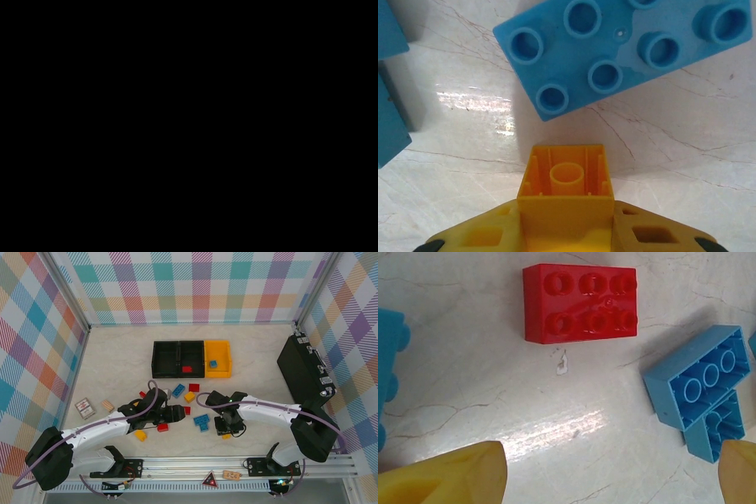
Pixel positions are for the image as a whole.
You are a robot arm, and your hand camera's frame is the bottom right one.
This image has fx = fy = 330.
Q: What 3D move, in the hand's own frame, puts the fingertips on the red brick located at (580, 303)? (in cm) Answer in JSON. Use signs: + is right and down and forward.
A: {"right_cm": -1.3, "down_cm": -2.3, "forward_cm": 6.2}
